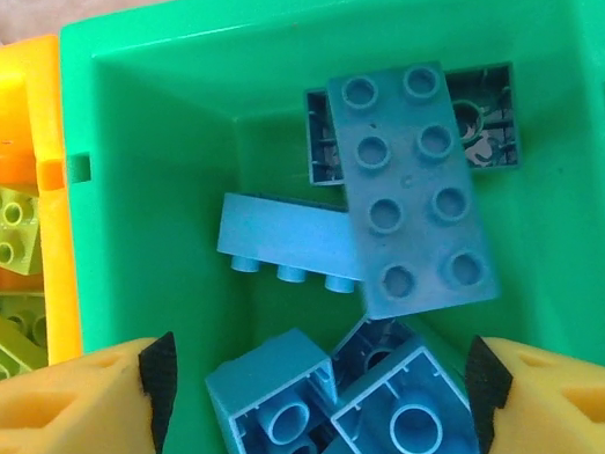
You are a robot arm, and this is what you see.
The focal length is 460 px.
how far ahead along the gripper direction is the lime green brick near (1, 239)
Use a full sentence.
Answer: Only counting the approach direction, the lime green brick near (1, 239) is forward of the fingertip plane by 3.5 in.
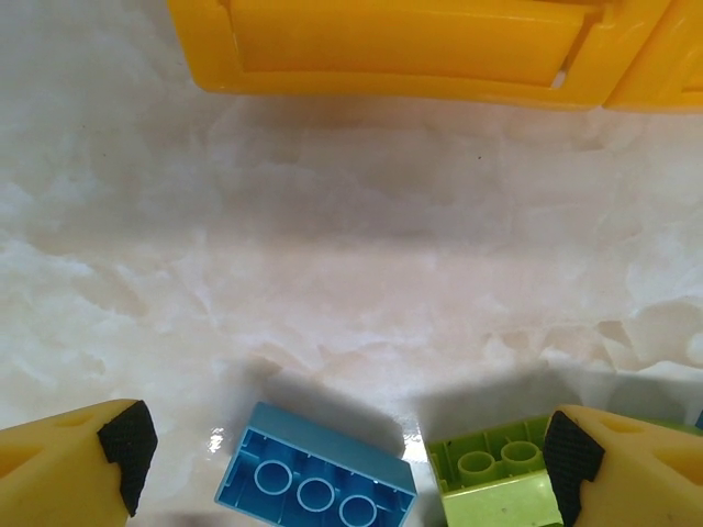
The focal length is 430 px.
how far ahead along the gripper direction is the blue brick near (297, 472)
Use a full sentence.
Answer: Only counting the approach direction, the blue brick near (297, 472) is forward of the fingertip plane by 1.4 in.
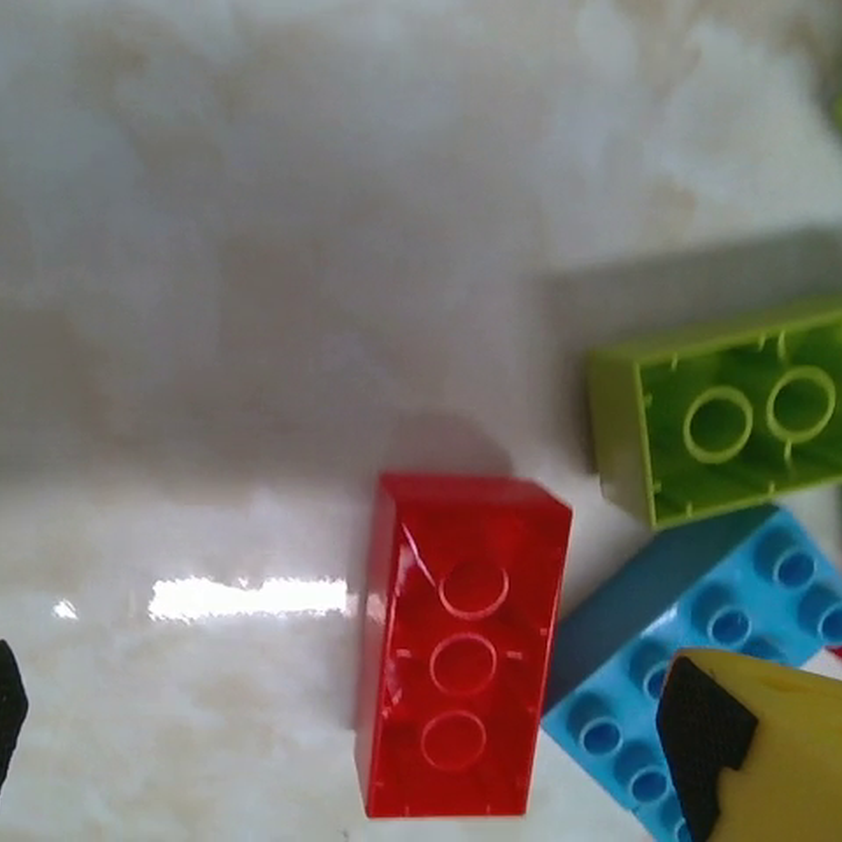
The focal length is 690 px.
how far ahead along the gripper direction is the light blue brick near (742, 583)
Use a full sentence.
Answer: Only counting the approach direction, the light blue brick near (742, 583) is forward of the fingertip plane by 1.5 in.
